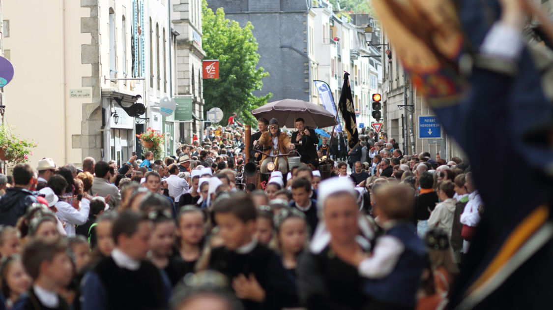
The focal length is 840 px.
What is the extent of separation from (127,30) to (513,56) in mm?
28120

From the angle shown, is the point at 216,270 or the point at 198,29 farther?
the point at 198,29

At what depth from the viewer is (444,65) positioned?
11.9 feet

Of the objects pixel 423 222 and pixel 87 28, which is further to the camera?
pixel 87 28

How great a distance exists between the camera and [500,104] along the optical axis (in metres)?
3.18

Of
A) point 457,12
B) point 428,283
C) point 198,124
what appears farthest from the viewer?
point 198,124

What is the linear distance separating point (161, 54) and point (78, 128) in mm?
13014

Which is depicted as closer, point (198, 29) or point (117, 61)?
point (117, 61)

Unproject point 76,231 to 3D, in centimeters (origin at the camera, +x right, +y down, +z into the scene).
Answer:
(-251, 96, 1059)

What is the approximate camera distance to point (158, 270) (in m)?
5.02

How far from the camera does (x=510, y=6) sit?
3.25m

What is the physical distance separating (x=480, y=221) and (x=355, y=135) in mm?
17074

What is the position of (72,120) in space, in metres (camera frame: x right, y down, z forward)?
(-6.26, -1.07, 25.91)

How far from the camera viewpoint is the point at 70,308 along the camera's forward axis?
17.7 ft

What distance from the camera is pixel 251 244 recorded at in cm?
498

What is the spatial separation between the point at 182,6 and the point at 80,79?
19879mm

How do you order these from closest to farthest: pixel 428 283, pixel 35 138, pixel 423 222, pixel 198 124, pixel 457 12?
pixel 457 12 → pixel 428 283 → pixel 423 222 → pixel 35 138 → pixel 198 124

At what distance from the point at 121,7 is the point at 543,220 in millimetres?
27493

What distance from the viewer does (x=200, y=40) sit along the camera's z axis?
50.3m

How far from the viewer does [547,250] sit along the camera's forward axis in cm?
319

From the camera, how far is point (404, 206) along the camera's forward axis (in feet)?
13.3

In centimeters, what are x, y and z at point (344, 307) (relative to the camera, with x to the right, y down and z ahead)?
(34, 75, 413)

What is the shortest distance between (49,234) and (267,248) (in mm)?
2327
